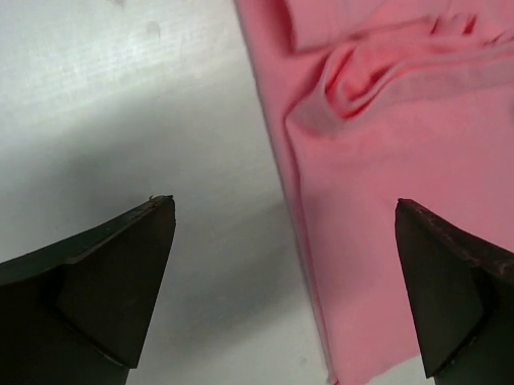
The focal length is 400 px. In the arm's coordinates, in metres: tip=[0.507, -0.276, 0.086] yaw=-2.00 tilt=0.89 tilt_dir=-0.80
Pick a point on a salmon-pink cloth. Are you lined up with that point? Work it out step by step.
Salmon-pink cloth: pixel (404, 75)
Going straight down, the gripper lands at: (238, 187)
Gap right in the image ~ 0.075 m
Gap up in the image ~ 0.056 m
Image right, in the arm's axes = (cos(yaw), sin(yaw)) = (cos(-2.00), sin(-2.00)) = (-0.416, -0.909)
Image up, in the arm's axes = (-sin(yaw), cos(yaw)) = (0.909, -0.416)
Move = gap right * image right + gap up * image up = 0.075 * (-0.416, -0.909) + 0.056 * (0.909, -0.416) = (0.020, -0.091) m
Target = tip + move = (0.507, -0.276) + (0.020, -0.091) = (0.527, -0.367) m
Length of the move = sqrt(0.020**2 + (-0.091)**2) = 0.093 m
Lined up (within 0.02 m)? 0.093 >= 0.02, so no
